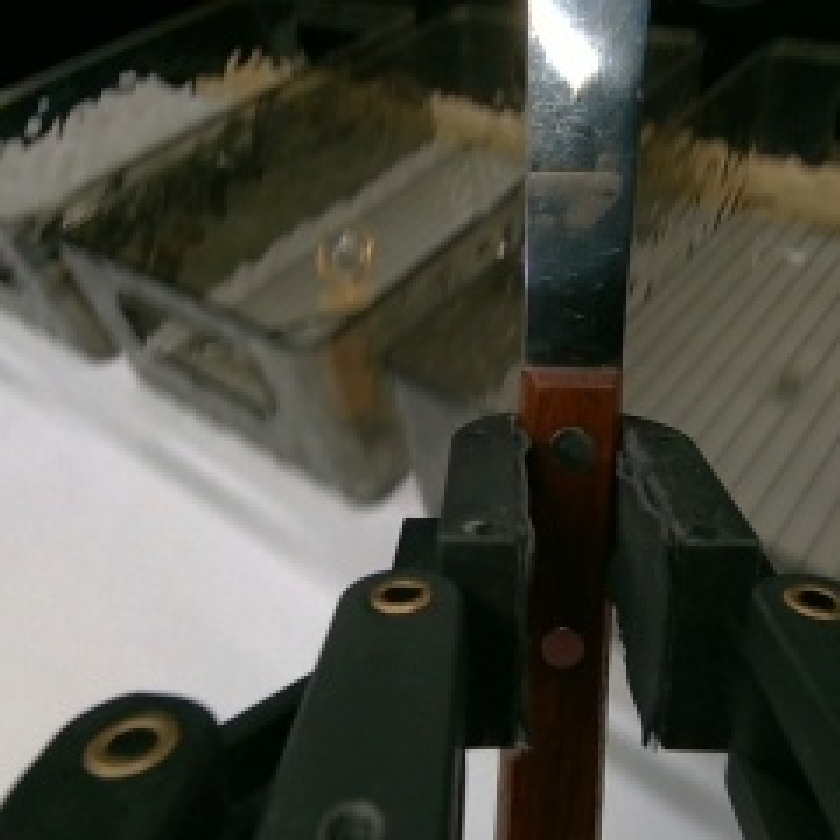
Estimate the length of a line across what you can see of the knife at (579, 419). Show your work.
Real span ≈ 1.1 cm
Edges: (524, 418), (619, 421)
Span in pixels = √((619 − 524)² + (421 − 418)²) = 95 px
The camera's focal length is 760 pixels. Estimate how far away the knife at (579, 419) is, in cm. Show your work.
Depth = focal length × real span ÷ span in pixels = 760 × 1.1 ÷ 95 = 8.8 cm
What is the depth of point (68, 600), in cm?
26.1
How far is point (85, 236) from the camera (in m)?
0.32
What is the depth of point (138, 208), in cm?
32.9
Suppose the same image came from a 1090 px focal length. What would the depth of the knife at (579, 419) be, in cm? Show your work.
Depth = focal length × real span ÷ span in pixels = 1090 × 1.1 ÷ 95 = 12.6 cm
